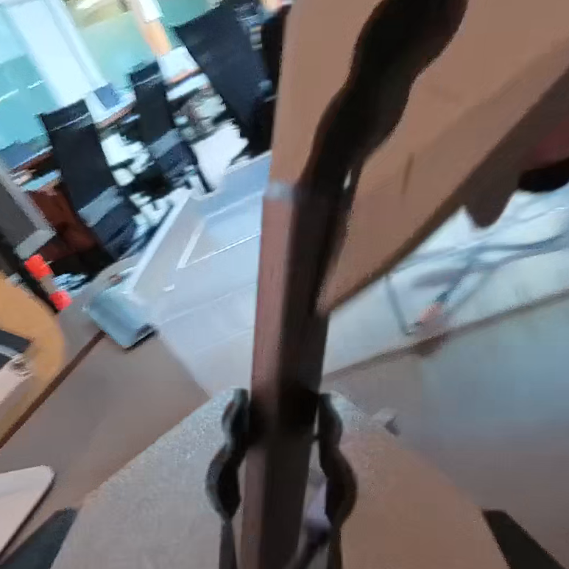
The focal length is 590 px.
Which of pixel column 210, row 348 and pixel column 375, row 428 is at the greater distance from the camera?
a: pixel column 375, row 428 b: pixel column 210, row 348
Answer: b
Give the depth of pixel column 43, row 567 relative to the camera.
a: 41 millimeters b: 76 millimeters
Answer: b
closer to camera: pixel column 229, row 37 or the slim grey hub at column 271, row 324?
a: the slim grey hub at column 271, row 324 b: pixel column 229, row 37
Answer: a
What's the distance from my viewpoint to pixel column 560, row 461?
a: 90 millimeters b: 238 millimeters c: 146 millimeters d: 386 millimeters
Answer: b
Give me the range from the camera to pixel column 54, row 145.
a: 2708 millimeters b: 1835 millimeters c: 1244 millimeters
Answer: a
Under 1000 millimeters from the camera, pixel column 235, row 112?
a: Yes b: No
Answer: b
